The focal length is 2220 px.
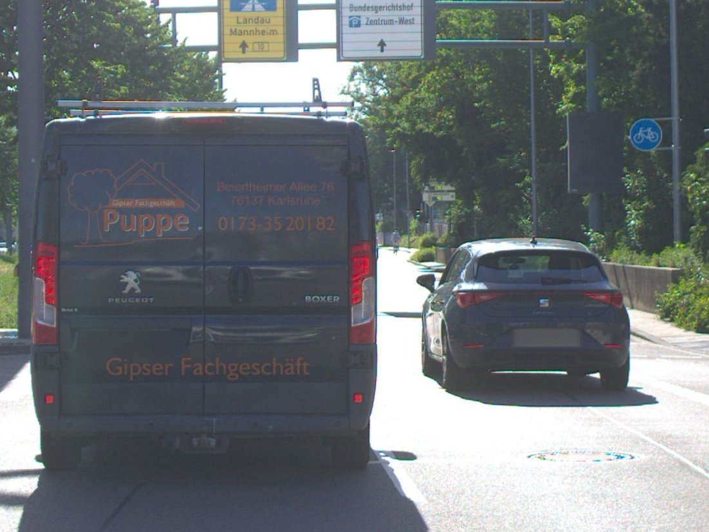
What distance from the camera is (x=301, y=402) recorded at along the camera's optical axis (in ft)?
41.1

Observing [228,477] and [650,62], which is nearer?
[228,477]

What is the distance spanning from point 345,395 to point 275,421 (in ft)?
1.38

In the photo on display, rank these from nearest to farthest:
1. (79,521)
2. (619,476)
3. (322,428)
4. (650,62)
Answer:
1. (79,521)
2. (322,428)
3. (619,476)
4. (650,62)

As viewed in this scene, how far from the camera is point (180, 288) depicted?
12424 millimetres

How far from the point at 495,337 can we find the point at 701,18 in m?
25.4

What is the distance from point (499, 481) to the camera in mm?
13122

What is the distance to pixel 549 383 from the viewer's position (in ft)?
72.0

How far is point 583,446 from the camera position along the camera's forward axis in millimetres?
14937

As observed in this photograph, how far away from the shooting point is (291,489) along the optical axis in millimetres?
12670

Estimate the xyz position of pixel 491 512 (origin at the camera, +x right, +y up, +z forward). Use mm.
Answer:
(723, -1291, 11774)

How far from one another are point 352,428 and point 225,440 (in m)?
0.72

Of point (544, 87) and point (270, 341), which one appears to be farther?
point (544, 87)

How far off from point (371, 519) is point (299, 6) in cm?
4142

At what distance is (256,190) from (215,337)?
856mm

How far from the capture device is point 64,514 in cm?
1146

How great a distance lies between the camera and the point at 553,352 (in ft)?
65.8

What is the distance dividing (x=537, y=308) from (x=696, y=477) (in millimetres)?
6813

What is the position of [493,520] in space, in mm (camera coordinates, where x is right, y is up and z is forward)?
(710, -1286, 11364)

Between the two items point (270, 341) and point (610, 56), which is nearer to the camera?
point (270, 341)

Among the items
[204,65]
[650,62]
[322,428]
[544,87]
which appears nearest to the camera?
[322,428]

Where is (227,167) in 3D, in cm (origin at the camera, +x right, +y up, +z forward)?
(-71, 55, 1246)

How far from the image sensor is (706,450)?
47.7ft
